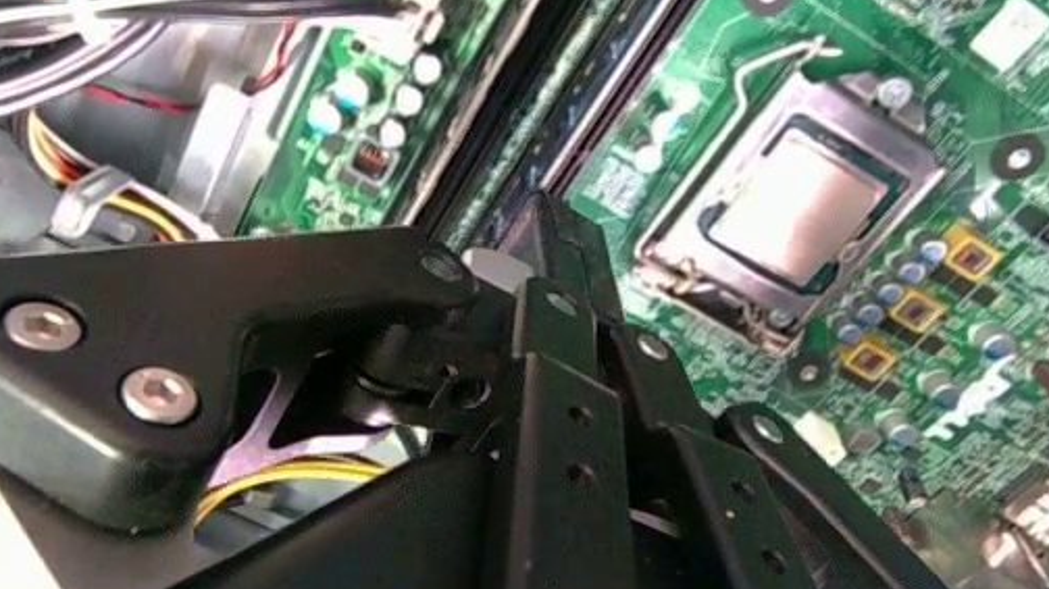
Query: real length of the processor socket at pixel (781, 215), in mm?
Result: 67 mm
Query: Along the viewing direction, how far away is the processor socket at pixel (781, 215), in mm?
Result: 203 mm
